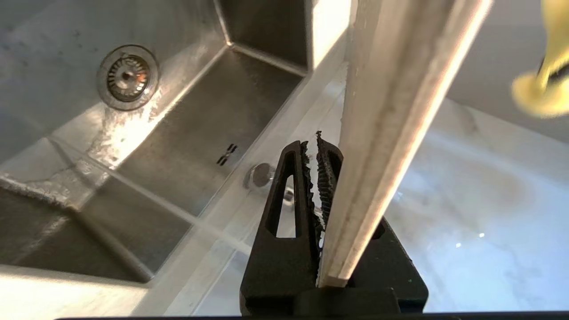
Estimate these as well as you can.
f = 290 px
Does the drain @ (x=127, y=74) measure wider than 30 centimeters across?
no
